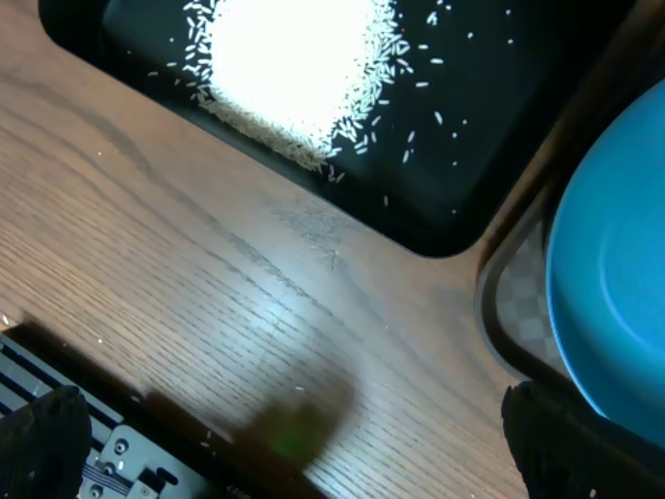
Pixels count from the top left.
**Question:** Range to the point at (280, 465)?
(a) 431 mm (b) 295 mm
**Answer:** b

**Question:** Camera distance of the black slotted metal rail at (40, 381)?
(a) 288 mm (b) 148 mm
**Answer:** a

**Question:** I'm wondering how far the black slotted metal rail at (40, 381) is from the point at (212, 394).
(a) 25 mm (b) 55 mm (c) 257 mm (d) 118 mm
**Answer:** d

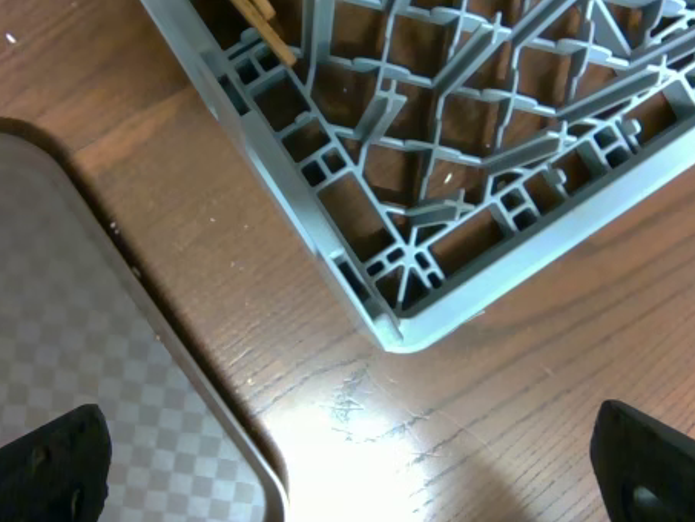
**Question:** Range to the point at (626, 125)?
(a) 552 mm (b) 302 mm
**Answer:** b

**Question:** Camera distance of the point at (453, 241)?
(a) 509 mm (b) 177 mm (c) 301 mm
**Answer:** c

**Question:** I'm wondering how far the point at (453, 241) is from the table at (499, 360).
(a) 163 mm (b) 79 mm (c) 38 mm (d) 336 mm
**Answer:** b

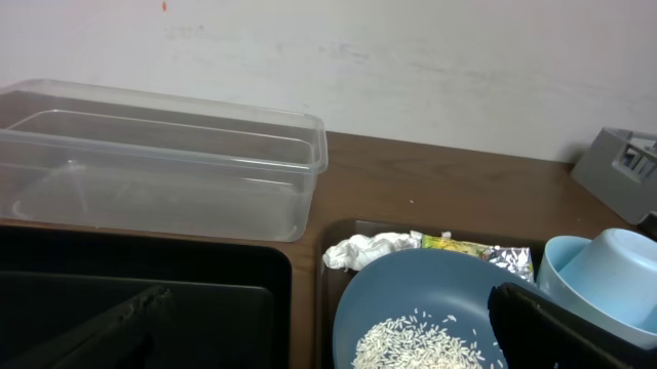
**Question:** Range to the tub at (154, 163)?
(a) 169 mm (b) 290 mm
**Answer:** b

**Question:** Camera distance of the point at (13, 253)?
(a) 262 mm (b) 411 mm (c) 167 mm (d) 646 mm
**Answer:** a

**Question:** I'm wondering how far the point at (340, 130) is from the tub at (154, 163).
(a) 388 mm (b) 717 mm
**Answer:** a

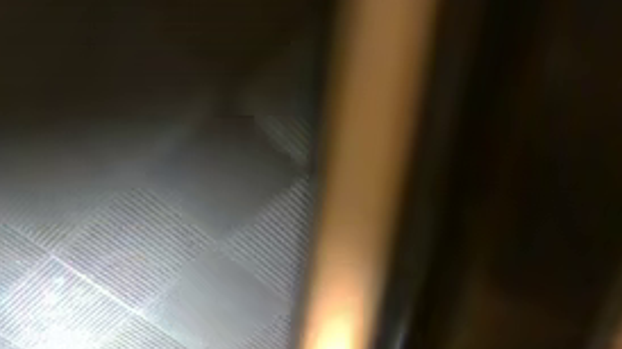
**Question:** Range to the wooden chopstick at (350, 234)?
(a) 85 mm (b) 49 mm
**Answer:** a

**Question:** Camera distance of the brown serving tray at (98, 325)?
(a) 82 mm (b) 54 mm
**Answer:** a

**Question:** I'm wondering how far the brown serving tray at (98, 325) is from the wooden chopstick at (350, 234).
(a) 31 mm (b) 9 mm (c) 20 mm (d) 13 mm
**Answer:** a

